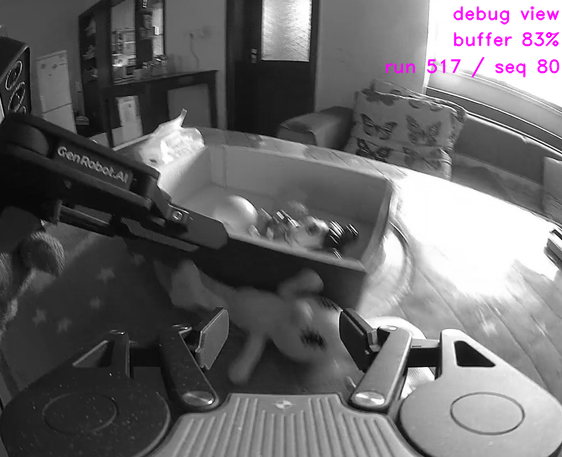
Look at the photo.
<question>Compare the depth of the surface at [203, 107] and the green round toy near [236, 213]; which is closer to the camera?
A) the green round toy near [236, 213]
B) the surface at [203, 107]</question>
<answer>A</answer>
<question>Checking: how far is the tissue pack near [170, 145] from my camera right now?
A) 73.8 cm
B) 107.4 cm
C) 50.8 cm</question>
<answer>C</answer>
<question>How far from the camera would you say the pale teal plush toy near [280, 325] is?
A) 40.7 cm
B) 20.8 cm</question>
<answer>B</answer>
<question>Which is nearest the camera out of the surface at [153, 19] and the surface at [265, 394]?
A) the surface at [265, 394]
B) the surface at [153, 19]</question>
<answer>A</answer>
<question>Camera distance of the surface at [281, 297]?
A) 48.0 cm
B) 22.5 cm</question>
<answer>B</answer>
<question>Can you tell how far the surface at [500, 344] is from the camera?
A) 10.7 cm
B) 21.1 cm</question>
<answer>B</answer>
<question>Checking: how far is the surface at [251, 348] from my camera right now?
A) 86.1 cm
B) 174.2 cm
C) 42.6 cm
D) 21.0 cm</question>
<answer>D</answer>
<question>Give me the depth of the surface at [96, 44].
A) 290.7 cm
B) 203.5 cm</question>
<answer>A</answer>
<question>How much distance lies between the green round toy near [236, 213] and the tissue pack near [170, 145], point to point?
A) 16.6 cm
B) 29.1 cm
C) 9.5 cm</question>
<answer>B</answer>
